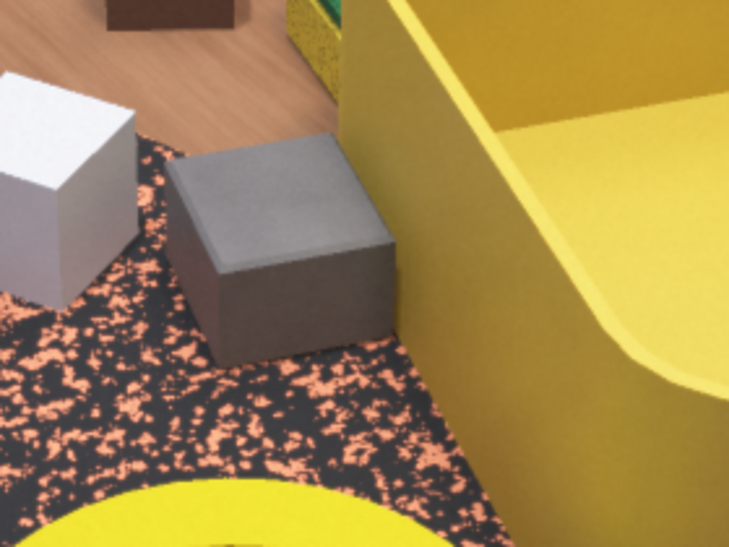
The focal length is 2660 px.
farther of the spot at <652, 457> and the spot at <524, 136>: the spot at <524, 136>
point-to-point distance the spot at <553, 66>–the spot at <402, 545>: 0.188 meters
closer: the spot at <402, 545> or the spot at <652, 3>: the spot at <402, 545>
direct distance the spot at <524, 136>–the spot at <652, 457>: 0.204 meters
